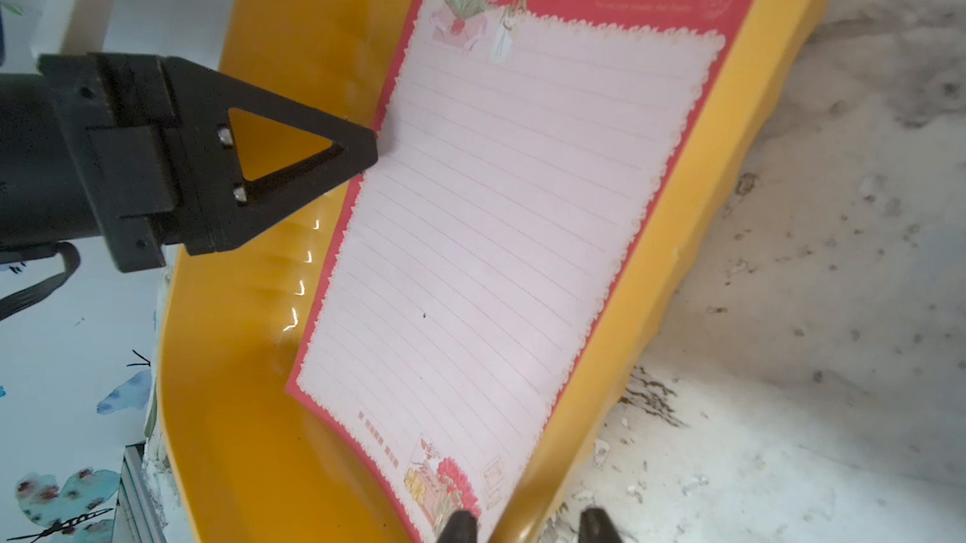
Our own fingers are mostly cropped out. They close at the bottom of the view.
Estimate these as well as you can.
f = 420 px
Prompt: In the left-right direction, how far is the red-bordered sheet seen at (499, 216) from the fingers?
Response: Measured sideways from the fingers, the position of the red-bordered sheet seen at (499, 216) is 0.8 cm to the left.

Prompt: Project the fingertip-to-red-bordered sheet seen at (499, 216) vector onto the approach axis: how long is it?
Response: The approach-axis offset between the TCP and the red-bordered sheet seen at (499, 216) is 9.7 cm.

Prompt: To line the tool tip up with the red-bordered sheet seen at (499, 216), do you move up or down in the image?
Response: Judging by the wrist camera, the tool tip reaches alignment with the red-bordered sheet seen at (499, 216) by moving up.

